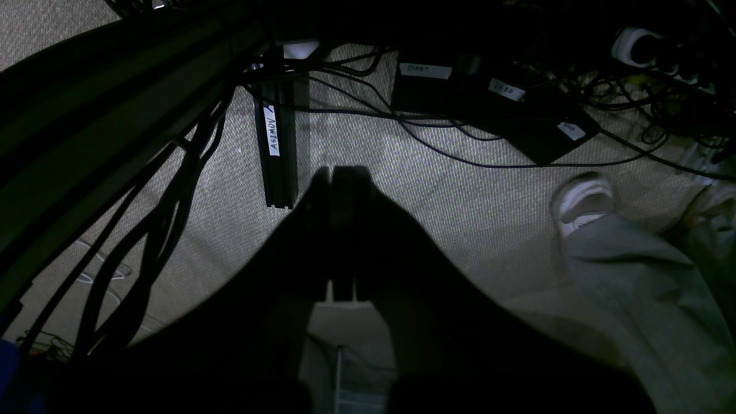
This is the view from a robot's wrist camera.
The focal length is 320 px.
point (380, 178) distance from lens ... 696 mm
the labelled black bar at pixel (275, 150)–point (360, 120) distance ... 185 mm
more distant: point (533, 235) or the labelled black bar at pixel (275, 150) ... Point (533, 235)
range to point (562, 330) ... 1020 mm
